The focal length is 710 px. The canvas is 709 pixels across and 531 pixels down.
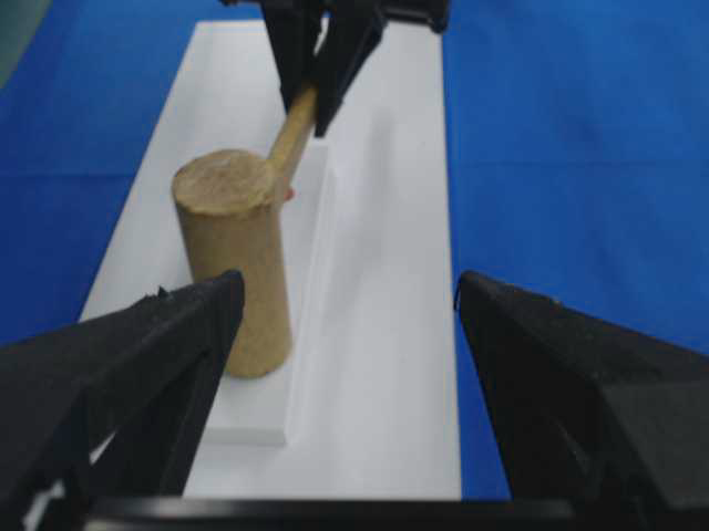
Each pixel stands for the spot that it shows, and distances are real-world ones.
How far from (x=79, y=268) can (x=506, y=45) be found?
0.394 metres

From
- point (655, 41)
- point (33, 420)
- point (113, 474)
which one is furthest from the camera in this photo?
point (655, 41)

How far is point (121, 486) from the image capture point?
4.85 inches

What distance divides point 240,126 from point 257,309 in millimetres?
258

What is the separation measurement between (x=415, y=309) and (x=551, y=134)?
0.198 metres

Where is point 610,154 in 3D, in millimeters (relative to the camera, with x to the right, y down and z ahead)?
(192, -77, 504)

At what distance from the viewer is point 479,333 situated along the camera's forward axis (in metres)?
0.148

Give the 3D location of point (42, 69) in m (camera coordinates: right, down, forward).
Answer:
(-0.268, -0.172, 0.628)

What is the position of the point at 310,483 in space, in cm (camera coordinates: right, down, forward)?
(-1.6, 10.9, 34.5)

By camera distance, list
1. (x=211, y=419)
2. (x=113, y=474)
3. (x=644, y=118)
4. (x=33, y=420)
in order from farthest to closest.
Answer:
1. (x=644, y=118)
2. (x=211, y=419)
3. (x=113, y=474)
4. (x=33, y=420)

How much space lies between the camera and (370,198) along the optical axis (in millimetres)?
479

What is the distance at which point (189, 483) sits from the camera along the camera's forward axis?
0.349m

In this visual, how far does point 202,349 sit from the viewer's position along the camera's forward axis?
0.454 feet

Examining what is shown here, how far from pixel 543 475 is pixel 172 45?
59.6cm

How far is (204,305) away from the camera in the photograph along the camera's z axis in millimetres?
137

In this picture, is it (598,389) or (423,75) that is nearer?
(598,389)

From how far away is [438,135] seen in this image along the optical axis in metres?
0.520

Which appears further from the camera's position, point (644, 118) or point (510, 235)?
point (644, 118)

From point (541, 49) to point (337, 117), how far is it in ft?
0.636

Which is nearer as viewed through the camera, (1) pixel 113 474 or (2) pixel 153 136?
(1) pixel 113 474

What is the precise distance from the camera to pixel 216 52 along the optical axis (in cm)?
62.0

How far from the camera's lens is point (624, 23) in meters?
0.617

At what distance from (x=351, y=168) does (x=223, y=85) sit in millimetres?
155
